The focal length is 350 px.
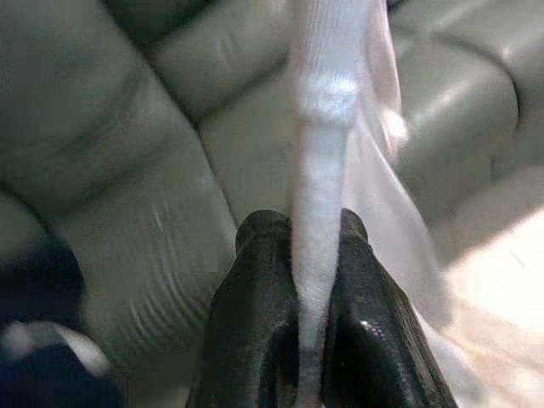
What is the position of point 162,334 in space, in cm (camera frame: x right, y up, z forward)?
(-19.5, -22.6, 59.9)

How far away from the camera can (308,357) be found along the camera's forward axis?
0.207ft

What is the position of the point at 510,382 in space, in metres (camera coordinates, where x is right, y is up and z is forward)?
(0.453, -0.341, 0.663)

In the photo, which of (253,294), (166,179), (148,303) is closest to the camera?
(253,294)

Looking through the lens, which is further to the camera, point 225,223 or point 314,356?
point 225,223

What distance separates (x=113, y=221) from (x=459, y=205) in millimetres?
811

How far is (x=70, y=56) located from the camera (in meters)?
0.82

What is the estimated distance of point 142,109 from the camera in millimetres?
895

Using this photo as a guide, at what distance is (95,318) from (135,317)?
0.273 feet

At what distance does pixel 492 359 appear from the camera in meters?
0.69

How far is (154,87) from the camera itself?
0.92 meters

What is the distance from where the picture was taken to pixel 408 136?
0.60 meters

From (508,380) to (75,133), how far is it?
3.580 feet

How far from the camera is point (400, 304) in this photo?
5.8cm

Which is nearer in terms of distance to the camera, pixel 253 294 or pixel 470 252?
pixel 253 294

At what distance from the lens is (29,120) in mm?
822

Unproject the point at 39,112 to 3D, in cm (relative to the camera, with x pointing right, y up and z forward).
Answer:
(-56.5, 22.1, 82.3)

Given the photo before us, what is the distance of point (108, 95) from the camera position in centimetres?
86.0

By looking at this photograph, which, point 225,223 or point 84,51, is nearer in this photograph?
point 225,223

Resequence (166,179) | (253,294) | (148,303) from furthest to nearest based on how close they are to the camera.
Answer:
(166,179) > (148,303) > (253,294)

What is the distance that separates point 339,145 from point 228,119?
85.4 cm

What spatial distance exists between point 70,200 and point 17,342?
0.57 m

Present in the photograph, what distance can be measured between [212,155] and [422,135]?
1.498 feet
